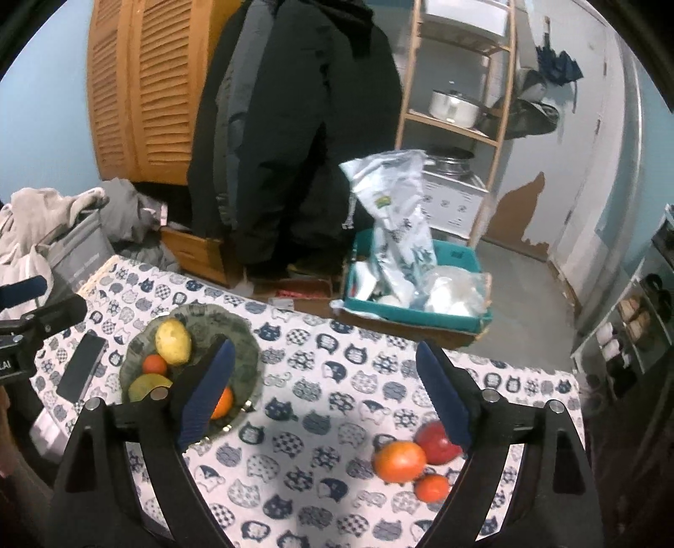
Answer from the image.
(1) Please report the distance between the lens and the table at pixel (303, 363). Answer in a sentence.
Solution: Measured from the camera, the table at pixel (303, 363) is 371 mm away.
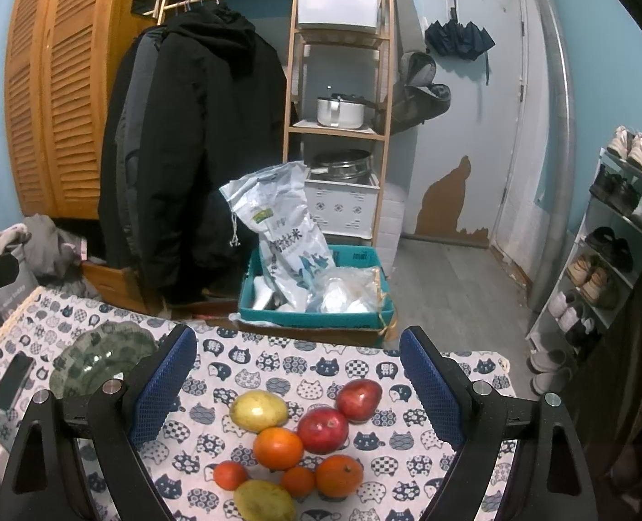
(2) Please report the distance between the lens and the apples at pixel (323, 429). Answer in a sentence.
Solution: Measured from the camera, the apples at pixel (323, 429) is 319 mm away.
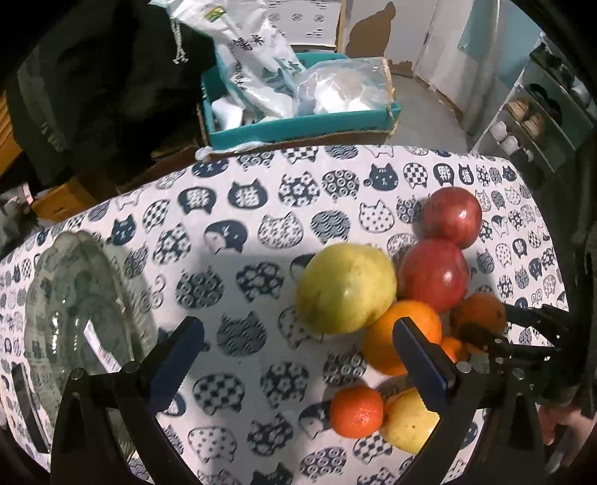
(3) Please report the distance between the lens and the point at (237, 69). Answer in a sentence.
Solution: Measured from the camera, the point at (237, 69) is 283 mm away.
